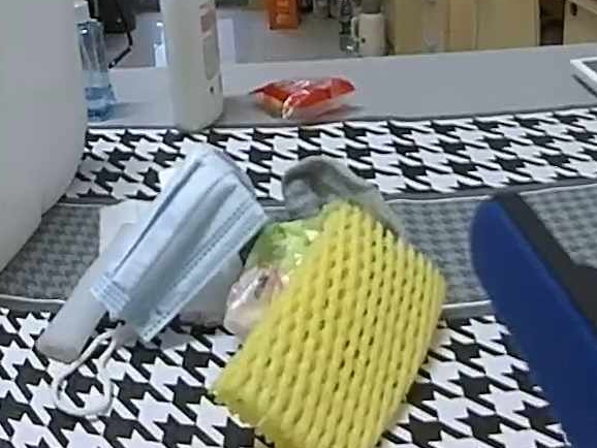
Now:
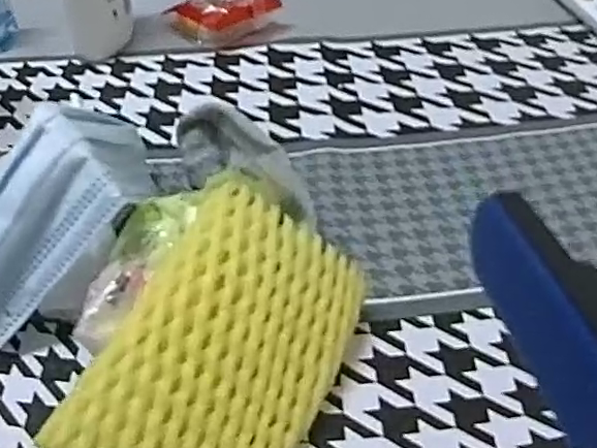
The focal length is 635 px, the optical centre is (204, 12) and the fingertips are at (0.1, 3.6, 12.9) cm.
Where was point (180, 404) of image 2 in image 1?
[321, 359]
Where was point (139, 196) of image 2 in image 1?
[267, 222]
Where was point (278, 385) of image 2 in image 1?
[388, 352]
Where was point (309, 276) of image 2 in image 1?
[407, 274]
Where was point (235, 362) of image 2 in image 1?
[358, 332]
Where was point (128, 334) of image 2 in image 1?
[283, 306]
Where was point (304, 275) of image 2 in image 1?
[403, 273]
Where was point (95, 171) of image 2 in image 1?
[243, 195]
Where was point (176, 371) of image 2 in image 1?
[317, 334]
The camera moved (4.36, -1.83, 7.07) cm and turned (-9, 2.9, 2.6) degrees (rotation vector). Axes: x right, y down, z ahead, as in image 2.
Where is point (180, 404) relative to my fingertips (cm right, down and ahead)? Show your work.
In image 1: (321, 359)
Lens distortion: noticeable, but triangulation still works here
Without the rotation = (321, 359) rotated by (9, -2.9, -2.6) degrees = (294, 232)
Disparity in y = 232 − 404 = -172 px
Pixels from centre = 232 − 12 = 220 px
Depth = (focal length × move down − pixels from centre × move ahead) / disparity = (635 × (-1.83) − 220 × 7.07) / (-172) = (-1162.05 − 1555.4) / (-172) = -2717.45 / (-172) = 15.8 cm
Right of the camera ≈ -0.7 cm
Down from the camera ≈ 11.3 cm
Offset = (right, down, depth) − fingertips = (-0.7, 11.3, 15.8) − (0.1, 3.6, 12.9) = (-0.8, 7.7, 2.9) cm
Between the fingers? no
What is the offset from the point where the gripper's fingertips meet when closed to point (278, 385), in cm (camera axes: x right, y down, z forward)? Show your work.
In image 1: (388, 352)
Lens distortion: noticeable, but triangulation still works here
Without the rotation = (388, 352) rotated by (9, -2.9, -2.6) degrees = (355, 222)
Disparity in y = 222 − 385 = -163 px
Pixels from centre = 222 − 12 = 210 px
Depth = (focal length × move down − pixels from centre × move ahead) / disparity = (635 × (-1.83) − 210 × 7.07) / (-163) = (-1162.05 − 1484.7) / (-163) = -2646.75 / (-163) = 16.2 cm
Right of the camera ≈ 2.2 cm
Down from the camera ≈ 11.0 cm
Offset = (right, down, depth) − fingertips = (2.2, 11.0, 16.2) − (0.1, 3.6, 12.9) = (2.1, 7.4, 3.3) cm
Between the fingers? no
